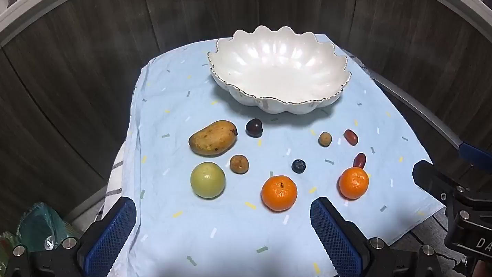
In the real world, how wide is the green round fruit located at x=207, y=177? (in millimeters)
About 45 millimeters
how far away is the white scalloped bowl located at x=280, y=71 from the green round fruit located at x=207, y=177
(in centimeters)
About 30.8 centimeters
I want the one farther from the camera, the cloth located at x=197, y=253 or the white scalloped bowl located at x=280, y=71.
The white scalloped bowl
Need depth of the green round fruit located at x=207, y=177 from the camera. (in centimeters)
About 26.4 centimeters
